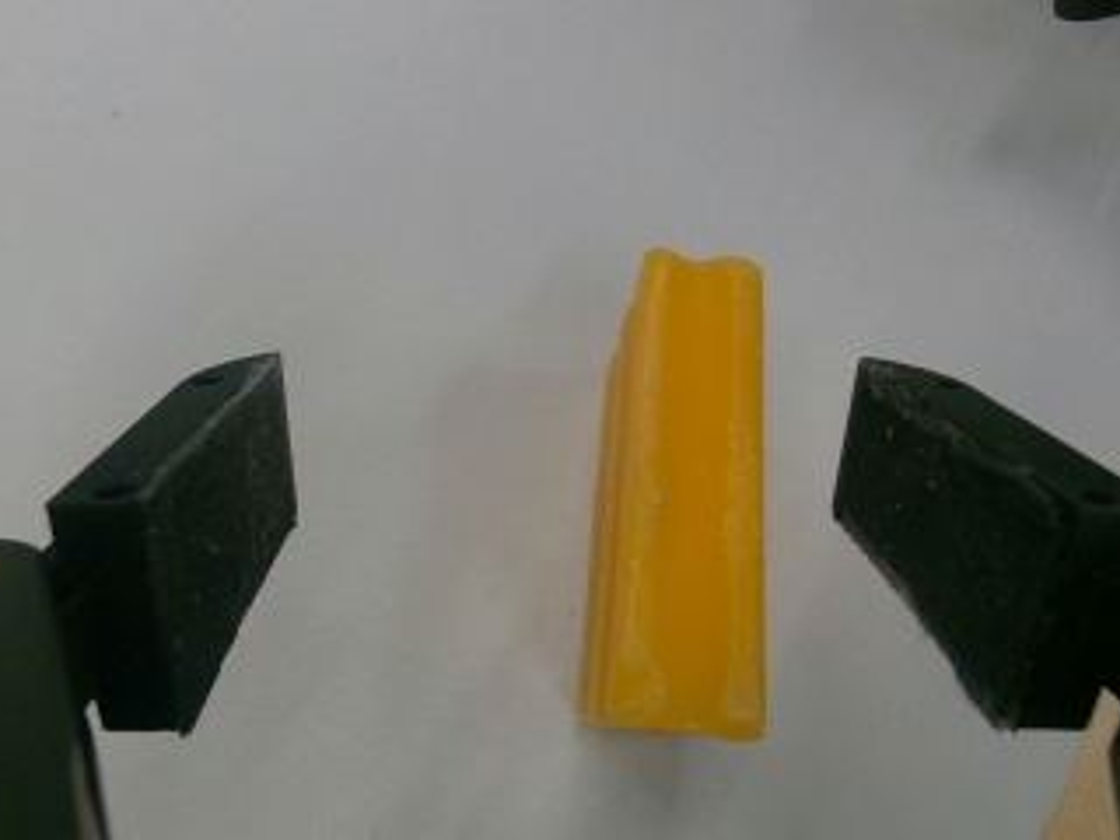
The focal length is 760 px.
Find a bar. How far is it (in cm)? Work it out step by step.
Location: (680, 495)
Edges: (670, 731), (707, 260)
Size in pixels = √((707 - 670)² + (731 - 260)²) = 472 px
Real size ≈ 10.9 cm
Depth = focal length × real size / size in pixels = 760 × 10.9 / 472 = 17.6 cm
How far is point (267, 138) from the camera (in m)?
0.278
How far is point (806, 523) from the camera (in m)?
0.225
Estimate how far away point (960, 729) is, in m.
0.204
